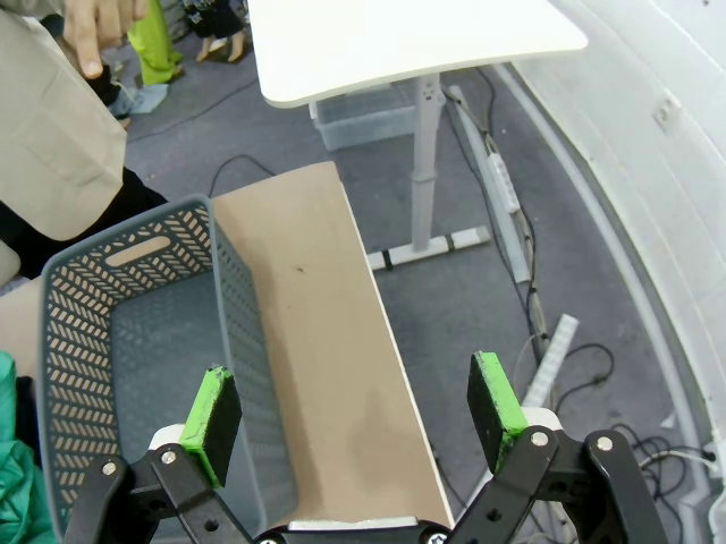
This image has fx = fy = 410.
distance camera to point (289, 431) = 386 millimeters
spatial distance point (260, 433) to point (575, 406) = 1198 millimeters
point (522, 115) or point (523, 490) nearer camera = point (523, 490)
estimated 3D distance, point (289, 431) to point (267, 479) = 104 millimeters
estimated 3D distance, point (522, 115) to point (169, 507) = 1929 millimeters
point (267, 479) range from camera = 283 millimeters
